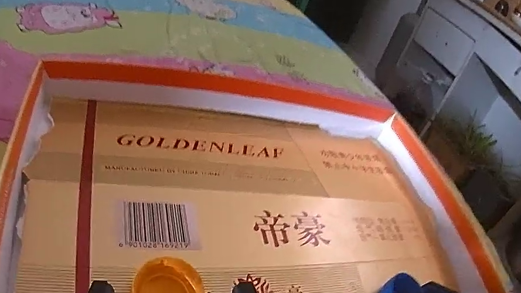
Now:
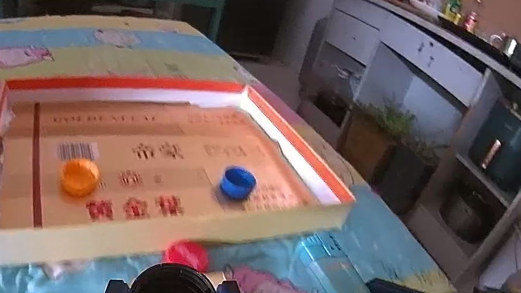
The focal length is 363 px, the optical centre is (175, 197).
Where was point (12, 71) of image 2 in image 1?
[58, 39]
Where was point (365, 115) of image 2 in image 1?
[447, 129]
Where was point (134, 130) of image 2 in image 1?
[252, 180]
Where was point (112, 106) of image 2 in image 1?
[213, 122]
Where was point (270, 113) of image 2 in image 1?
[427, 167]
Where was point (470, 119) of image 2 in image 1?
out of view
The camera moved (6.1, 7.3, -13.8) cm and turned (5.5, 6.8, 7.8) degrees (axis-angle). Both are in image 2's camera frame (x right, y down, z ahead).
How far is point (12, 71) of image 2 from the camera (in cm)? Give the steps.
Same point in image 1: (58, 39)
Lens distortion: too large to triangulate
Depth by eye ~ 44.7 cm
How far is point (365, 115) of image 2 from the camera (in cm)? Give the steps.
Same point in image 1: (447, 129)
Lens distortion: too large to triangulate
Depth by eye ~ 137.2 cm
